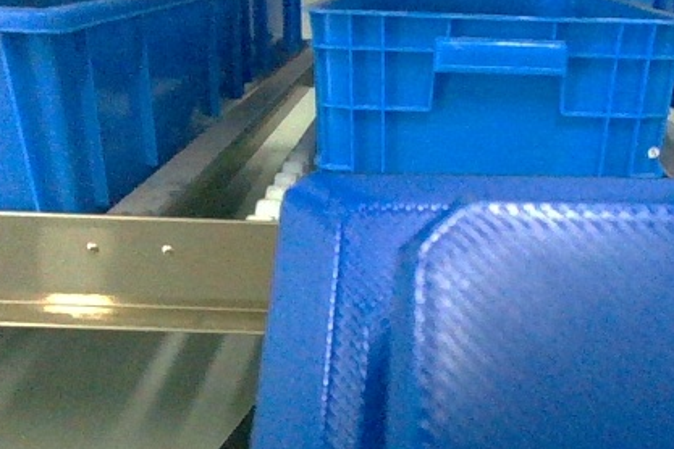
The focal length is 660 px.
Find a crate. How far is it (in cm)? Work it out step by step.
Pixel: (493, 79)
Endpoints: (318, 76), (672, 81)
Size in the image = √((672 - 318)² + (81 - 76)²) = 354 px
Actual size ≈ 28.8 cm
Distance from the camera = focal length × actual size / size in the image = 660 × 28.8 / 354 = 53.7 cm
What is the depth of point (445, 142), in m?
0.552
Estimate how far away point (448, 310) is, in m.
0.070
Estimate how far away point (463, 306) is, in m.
0.070
